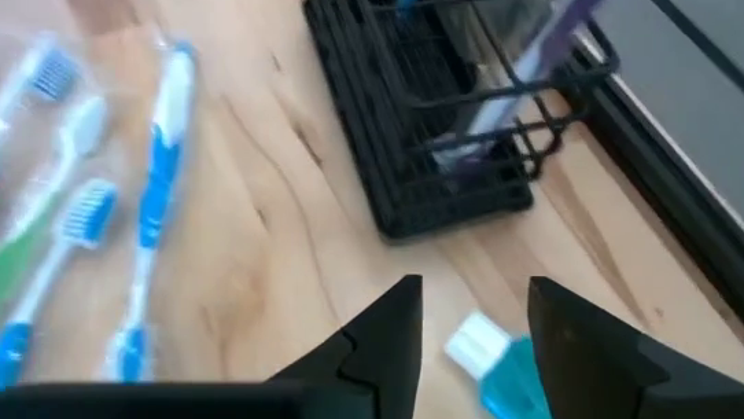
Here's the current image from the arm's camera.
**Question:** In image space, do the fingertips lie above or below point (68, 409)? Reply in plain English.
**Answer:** In the frame, the fingertips are above point (68, 409).

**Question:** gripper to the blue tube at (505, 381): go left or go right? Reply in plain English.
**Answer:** Relative to the gripper, the blue tube at (505, 381) is on the right.

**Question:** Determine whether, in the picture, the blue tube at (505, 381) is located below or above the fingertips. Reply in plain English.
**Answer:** In the picture, the blue tube at (505, 381) is below the fingertips.

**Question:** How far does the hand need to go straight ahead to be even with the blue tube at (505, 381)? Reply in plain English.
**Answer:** To be level with the blue tube at (505, 381), the gripper must still advance 4.7 cm.

